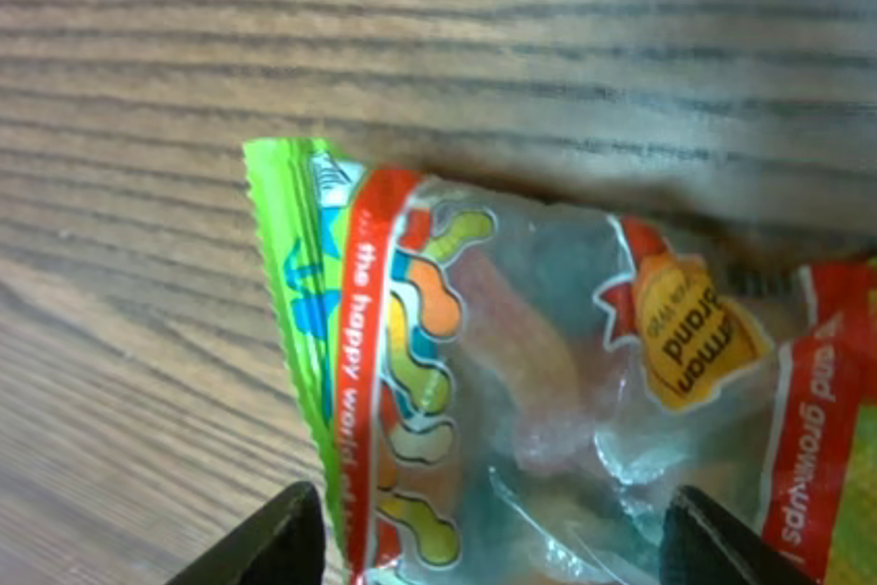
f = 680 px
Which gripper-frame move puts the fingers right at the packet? Right by 0.9 centimetres, up by 1.8 centimetres, forward by 1.2 centimetres
